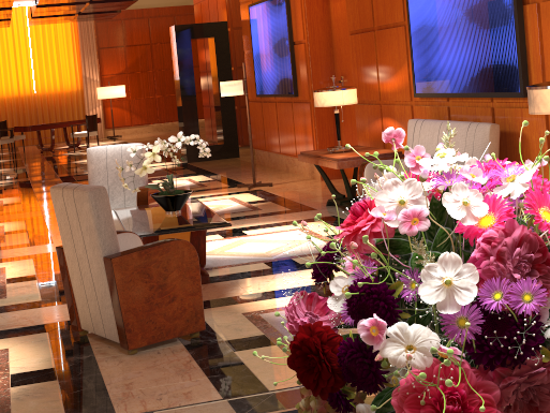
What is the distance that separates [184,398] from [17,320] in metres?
2.23

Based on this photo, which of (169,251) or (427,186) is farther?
(169,251)

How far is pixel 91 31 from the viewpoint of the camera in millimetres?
27473

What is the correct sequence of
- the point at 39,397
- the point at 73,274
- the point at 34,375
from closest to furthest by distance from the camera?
the point at 39,397
the point at 34,375
the point at 73,274

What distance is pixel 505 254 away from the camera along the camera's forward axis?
1.34 metres

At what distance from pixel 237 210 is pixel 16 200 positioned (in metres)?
4.45

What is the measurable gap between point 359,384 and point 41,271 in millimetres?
6950

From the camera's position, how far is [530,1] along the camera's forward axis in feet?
23.9

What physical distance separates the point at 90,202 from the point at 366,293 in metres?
4.03

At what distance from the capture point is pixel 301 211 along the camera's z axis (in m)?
10.2

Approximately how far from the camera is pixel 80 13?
22.4 metres

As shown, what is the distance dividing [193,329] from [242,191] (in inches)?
268

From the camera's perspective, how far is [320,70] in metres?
12.6

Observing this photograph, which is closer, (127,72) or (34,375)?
(34,375)

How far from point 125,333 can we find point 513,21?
403cm

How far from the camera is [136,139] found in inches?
1004

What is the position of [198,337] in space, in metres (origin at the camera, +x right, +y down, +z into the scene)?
(-0.45, 0.76, 5.65)

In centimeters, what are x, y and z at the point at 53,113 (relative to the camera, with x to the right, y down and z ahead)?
(-651, -272, 2745)

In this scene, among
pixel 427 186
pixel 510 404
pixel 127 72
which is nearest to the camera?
pixel 510 404

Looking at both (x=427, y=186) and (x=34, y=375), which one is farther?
(x=34, y=375)

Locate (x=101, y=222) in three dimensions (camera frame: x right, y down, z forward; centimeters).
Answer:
(-97, 9, 527)

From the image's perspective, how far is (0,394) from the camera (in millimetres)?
4889

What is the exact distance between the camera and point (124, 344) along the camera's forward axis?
535 centimetres
